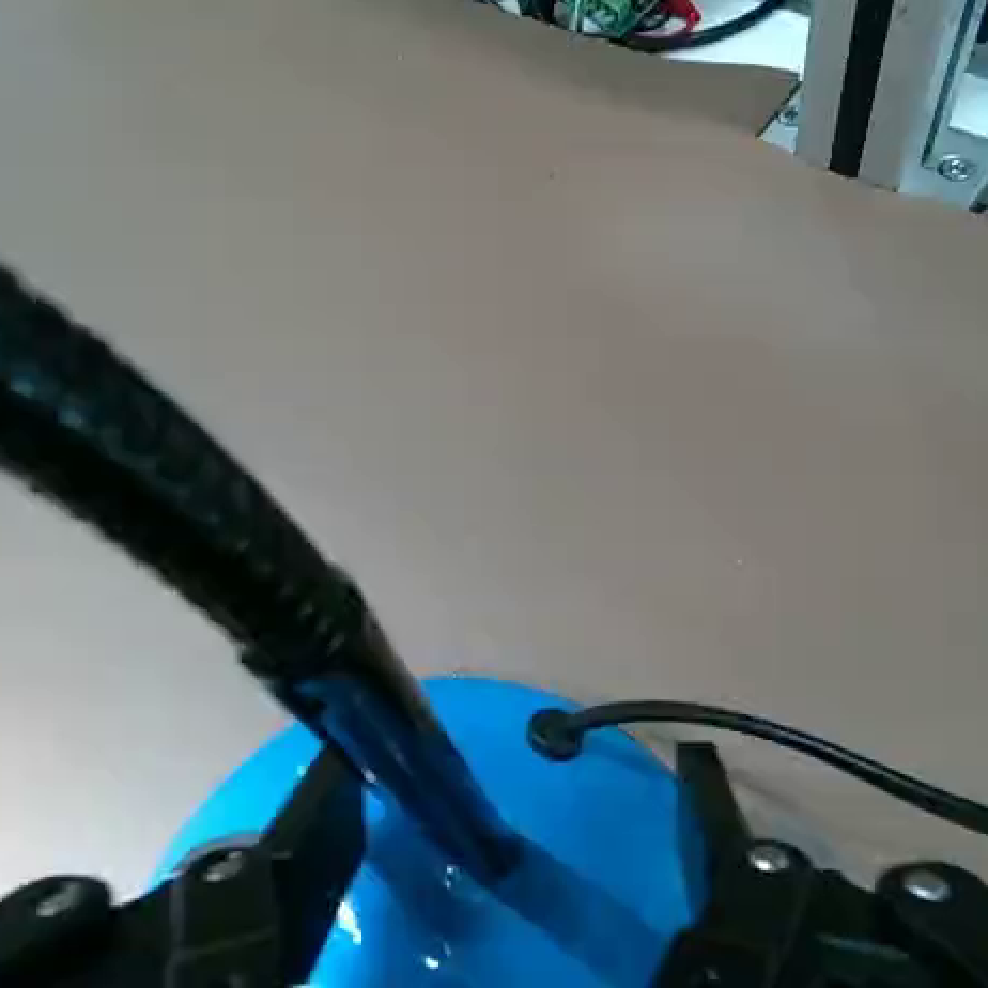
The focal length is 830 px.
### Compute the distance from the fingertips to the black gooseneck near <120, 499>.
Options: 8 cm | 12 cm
12 cm

